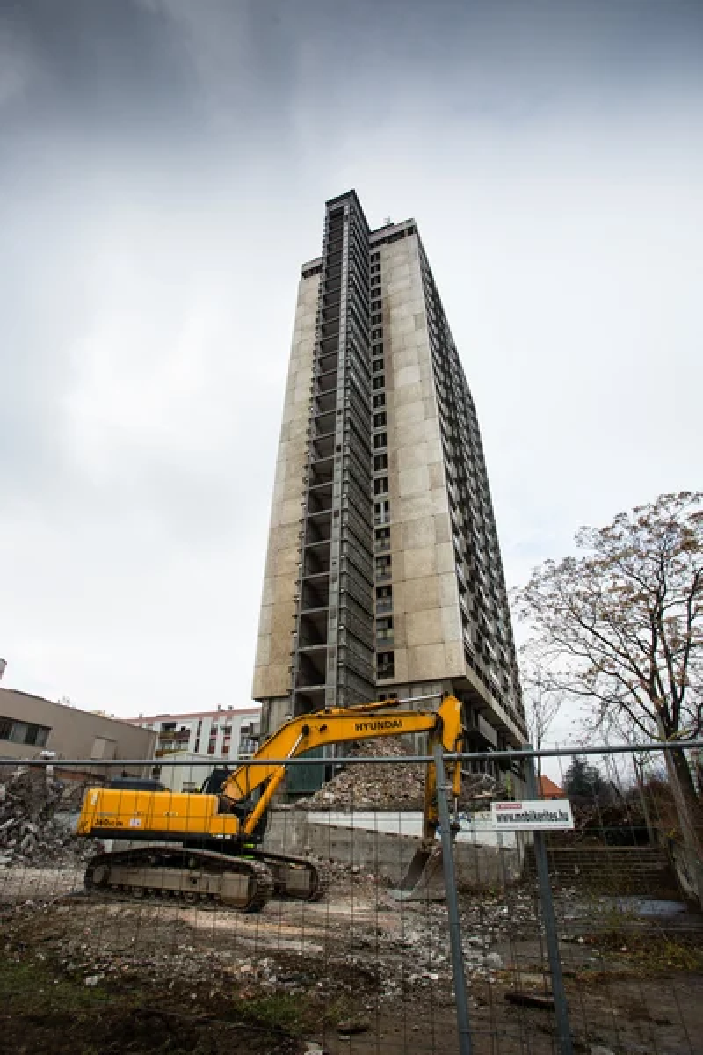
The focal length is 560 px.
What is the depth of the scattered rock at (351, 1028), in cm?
513.3
